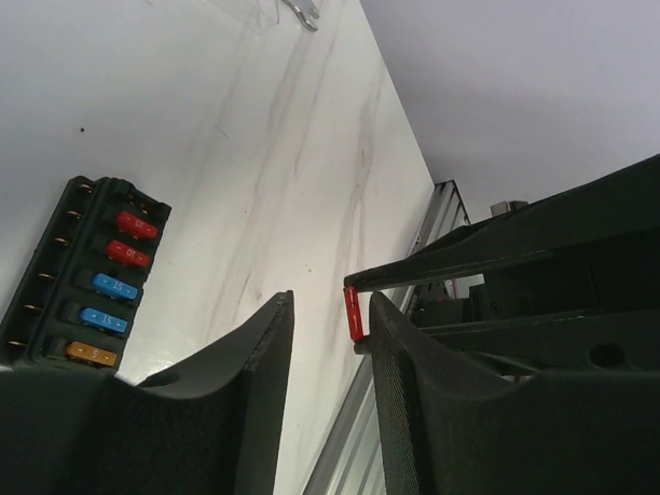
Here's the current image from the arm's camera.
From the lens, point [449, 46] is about 57.7 cm away.
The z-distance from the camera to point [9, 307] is 18.0 cm.
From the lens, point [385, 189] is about 51.0 cm away.
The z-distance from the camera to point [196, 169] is 28.1 cm.
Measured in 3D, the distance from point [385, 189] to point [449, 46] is 23.8 cm.
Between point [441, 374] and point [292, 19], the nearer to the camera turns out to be point [441, 374].
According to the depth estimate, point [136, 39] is 25.8 cm from the camera.
